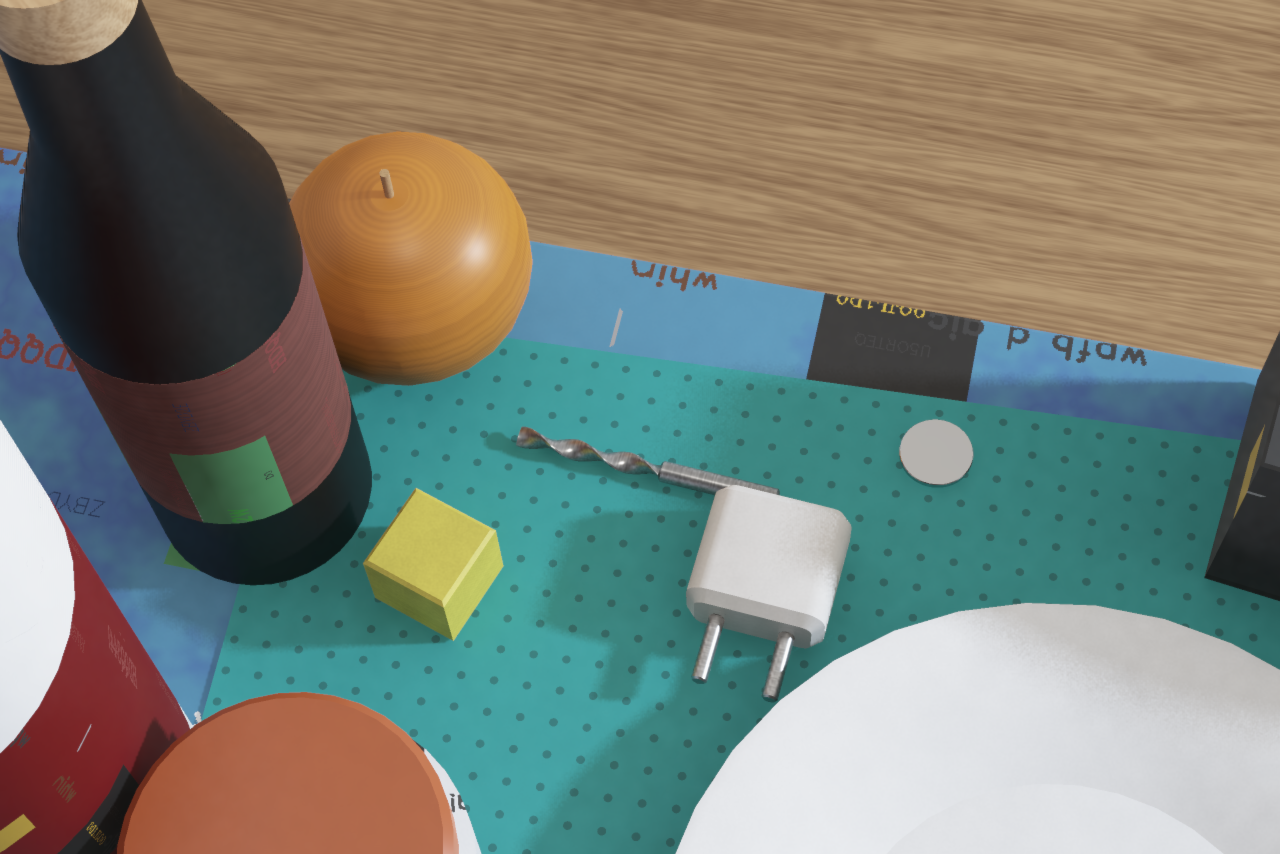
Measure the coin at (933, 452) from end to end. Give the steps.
True span: about 2.0 cm
Edge pixels: (900, 446), (972, 460)
Span in pixels = sqrt((972 - 900)^2 + (460 - 446)^2) = 73 px
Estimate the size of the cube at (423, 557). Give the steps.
True span: about 3.2 cm
Edge pixels: (383, 535), (485, 592)
Span in pixels = sqrt((485 - 383)^2 + (592 - 535)^2) = 117 px
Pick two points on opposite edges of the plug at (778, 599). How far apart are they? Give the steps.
True span: about 3.7 cm
Edge pixels: (691, 576), (829, 613)
Span in pixels = sqrt((829 - 691)^2 + (613 - 576)^2) = 143 px
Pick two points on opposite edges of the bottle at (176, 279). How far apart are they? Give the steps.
True span: about 5.8 cm
Edge pixels: (51, 320), (300, 240)
Span in pixels = sqrt((300 - 51)^2 + (320 - 240)^2) = 262 px
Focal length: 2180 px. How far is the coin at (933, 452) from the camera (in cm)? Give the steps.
Depth = focal length * true span / span in pixels = 2180 * 2.0 / 73 = 59.7 cm
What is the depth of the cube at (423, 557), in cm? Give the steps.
Depth = focal length * true span / span in pixels = 2180 * 3.2 / 117 = 59.6 cm
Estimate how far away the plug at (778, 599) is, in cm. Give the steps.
Depth = focal length * true span / span in pixels = 2180 * 3.7 / 143 = 56.4 cm
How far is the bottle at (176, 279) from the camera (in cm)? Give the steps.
Depth = focal length * true span / span in pixels = 2180 * 5.8 / 262 = 48.3 cm
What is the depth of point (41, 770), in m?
0.430
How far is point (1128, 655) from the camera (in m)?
0.562
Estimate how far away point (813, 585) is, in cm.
56.9
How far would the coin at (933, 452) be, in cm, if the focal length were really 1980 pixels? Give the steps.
Depth = focal length * true span / span in pixels = 1980 * 2.0 / 73 = 54.2 cm
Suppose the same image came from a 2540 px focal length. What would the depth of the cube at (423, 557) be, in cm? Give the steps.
Depth = focal length * true span / span in pixels = 2540 * 3.2 / 117 = 69.5 cm
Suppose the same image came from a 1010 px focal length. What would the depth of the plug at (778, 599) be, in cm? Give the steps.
Depth = focal length * true span / span in pixels = 1010 * 3.7 / 143 = 26.1 cm
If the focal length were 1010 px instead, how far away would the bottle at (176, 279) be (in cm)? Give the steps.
Depth = focal length * true span / span in pixels = 1010 * 5.8 / 262 = 22.4 cm
